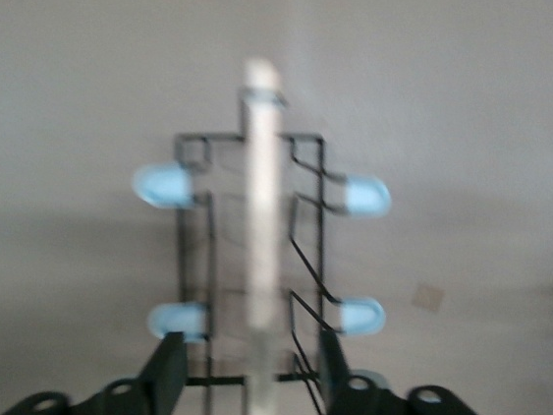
Q: Guess how far pixel (31, 253) is from the lens. Reply in plain English.
A: Looks like 338mm.
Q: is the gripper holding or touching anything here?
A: The black fingers look to be at the lower part of the wire rack, but the blur makes it hard to tell if they're actually gripping it.
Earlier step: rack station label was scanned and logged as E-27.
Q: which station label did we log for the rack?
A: The rack station label was logged as E-27.
Q: how far past the wooden rod @ (260, 210) is pixel (534, 248), depth-wise
Reply in plain English.
A: Something like 105mm.
Q: Tell me the distance between pixel (455, 45) and the wooden rod @ (260, 210). Reply in plain English.
A: Looks like 254mm.
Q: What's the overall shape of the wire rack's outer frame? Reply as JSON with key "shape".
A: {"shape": "rectangular"}
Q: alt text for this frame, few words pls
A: Blurry black wire rack with light blue tips
Q: Depth to pixel (459, 69), please. Reply in plain English.
A: Roughly 361mm from the viewpoint.
